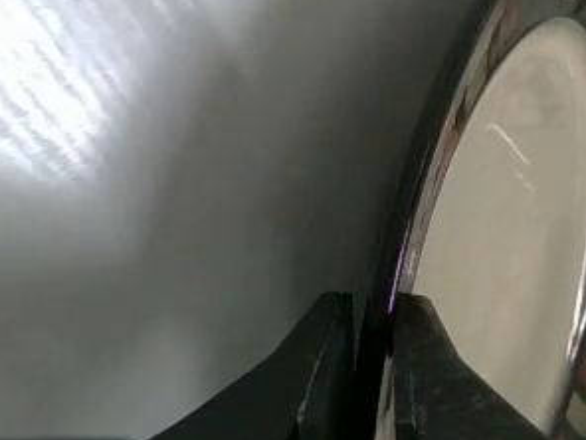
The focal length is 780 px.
In camera coordinates, the spot at pixel (x=305, y=0) has a depth of 0.143 m.
In camera coordinates, the spot at pixel (x=486, y=250) has a depth of 0.206 m.
Looking through the camera, the spot at pixel (x=238, y=407) is about 0.091 m away.
In the comparison between the spot at pixel (x=216, y=312) and the spot at pixel (x=52, y=177), the closer to the camera is the spot at pixel (x=52, y=177).
In this image, the depth of the spot at pixel (x=319, y=254) is roughly 0.169 m.
The distance from the camera to the spot at pixel (x=565, y=339) is 0.272 m.
The estimated distance from the spot at pixel (x=216, y=312) to the spot at pixel (x=486, y=250) is 0.088 m.
